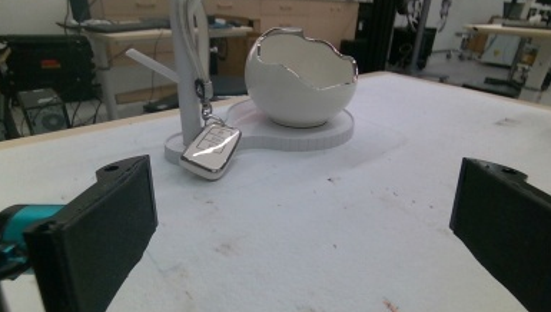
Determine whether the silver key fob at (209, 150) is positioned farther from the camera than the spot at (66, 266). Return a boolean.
True
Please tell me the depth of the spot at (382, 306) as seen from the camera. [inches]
6.7 inches from the camera.
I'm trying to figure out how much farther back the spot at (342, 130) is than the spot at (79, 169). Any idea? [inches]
Close to 3.6 inches.
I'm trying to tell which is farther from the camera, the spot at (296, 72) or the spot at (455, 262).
The spot at (296, 72) is further away.
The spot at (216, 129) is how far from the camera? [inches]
Roughly 12.3 inches from the viewpoint.
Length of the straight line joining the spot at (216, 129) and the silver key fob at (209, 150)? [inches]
~1.3 inches
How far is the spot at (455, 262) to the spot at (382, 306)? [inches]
roughly 2.7 inches
